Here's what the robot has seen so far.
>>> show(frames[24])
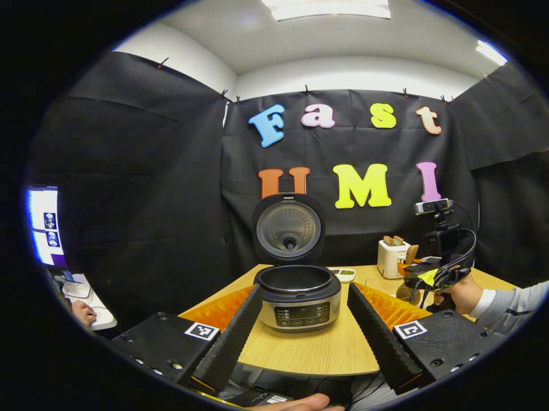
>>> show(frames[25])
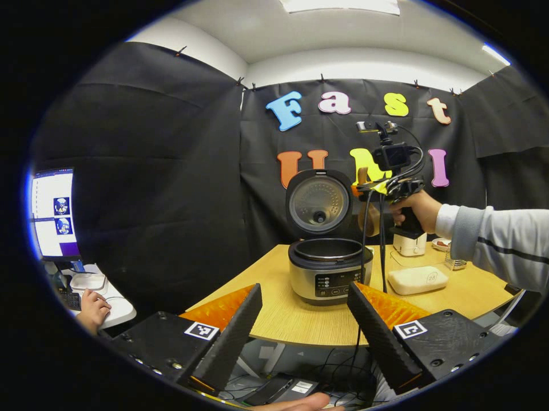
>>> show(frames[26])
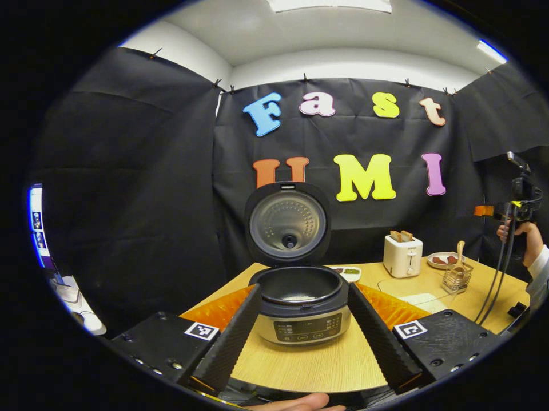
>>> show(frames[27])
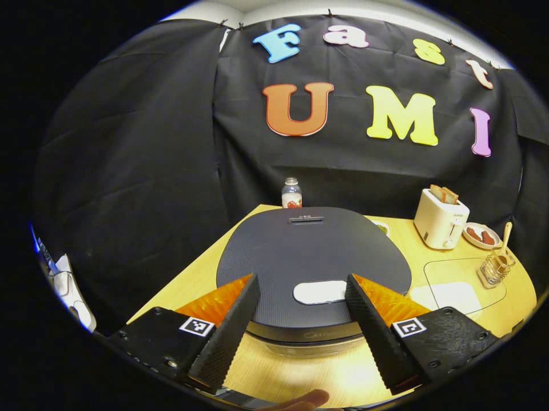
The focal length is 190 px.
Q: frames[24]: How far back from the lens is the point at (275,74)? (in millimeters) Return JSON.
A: {"answer_mm": 1547}
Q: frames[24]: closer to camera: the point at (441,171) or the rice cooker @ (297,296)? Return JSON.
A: {"answer": "rice cooker @ (297,296)"}
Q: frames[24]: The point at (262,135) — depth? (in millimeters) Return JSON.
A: {"answer_mm": 1166}
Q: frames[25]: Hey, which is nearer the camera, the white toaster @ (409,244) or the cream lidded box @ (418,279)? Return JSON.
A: {"answer": "cream lidded box"}
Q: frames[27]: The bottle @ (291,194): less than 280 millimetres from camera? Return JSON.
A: {"answer": false}
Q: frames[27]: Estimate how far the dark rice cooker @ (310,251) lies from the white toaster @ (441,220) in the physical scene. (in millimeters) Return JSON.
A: {"answer_mm": 462}
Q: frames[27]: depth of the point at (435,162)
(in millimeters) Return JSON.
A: {"answer_mm": 554}
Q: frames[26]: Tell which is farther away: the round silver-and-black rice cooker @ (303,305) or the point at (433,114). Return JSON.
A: {"answer": "point at (433,114)"}
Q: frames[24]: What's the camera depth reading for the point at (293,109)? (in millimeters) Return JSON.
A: {"answer_mm": 1121}
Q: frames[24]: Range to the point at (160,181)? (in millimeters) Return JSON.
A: {"answer_mm": 848}
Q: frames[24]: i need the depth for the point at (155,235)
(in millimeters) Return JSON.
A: {"answer_mm": 815}
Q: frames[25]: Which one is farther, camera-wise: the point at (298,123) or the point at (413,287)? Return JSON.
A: {"answer": "point at (298,123)"}
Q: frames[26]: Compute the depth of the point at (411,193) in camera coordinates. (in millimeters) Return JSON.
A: {"answer_mm": 827}
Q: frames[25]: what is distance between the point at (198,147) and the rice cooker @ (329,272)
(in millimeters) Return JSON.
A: {"answer_mm": 976}
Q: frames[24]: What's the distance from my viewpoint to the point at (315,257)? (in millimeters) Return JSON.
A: {"answer_mm": 565}
